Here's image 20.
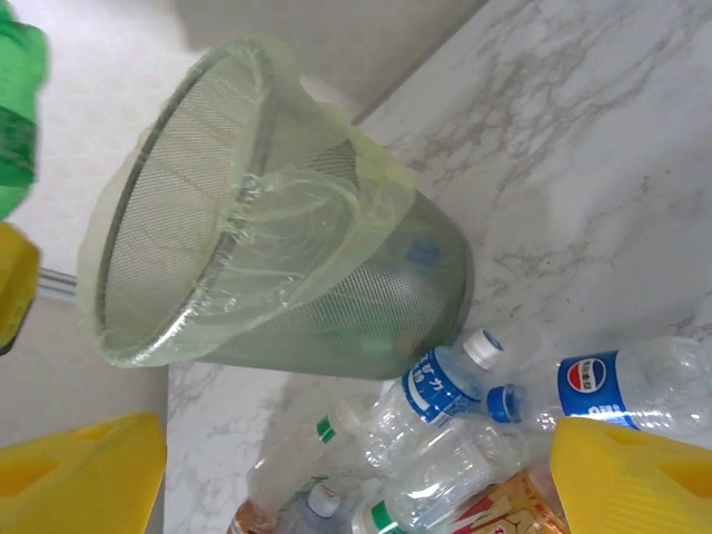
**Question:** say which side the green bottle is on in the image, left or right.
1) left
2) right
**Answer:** 1) left

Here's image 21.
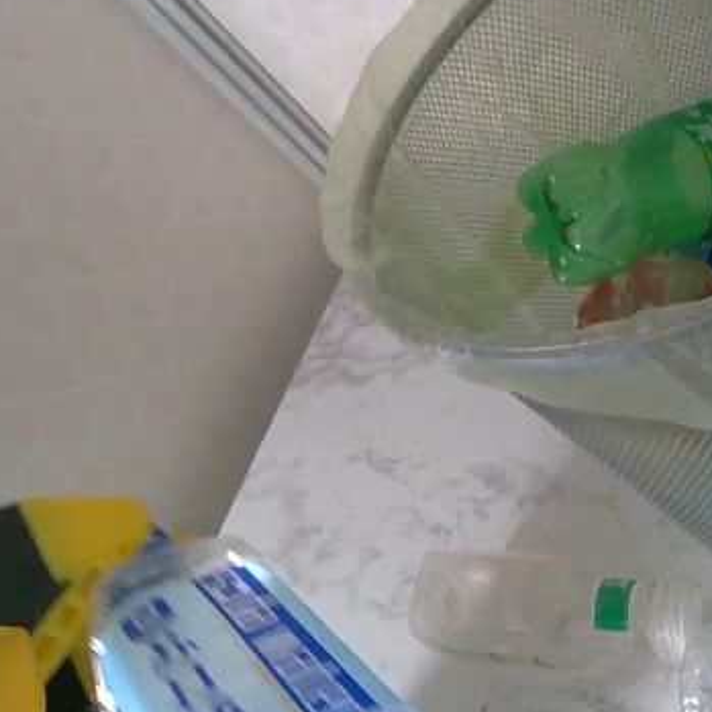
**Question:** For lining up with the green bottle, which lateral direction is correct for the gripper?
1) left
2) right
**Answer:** 2) right

